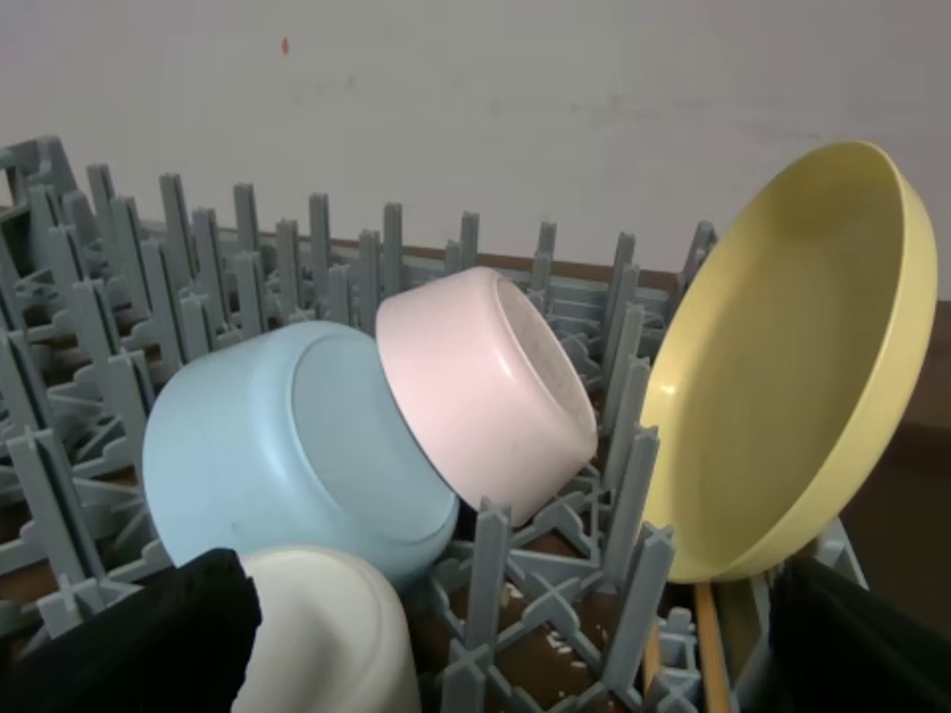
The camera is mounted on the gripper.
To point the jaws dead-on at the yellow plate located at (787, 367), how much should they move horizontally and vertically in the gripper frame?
right by 11.6 cm and down by 5.1 cm
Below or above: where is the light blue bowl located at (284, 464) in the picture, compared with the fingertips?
above
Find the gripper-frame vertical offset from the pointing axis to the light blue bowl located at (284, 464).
down by 4.0 cm
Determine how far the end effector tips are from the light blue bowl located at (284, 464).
about 11.6 cm
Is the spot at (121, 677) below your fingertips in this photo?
yes
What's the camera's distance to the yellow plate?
about 27.1 cm
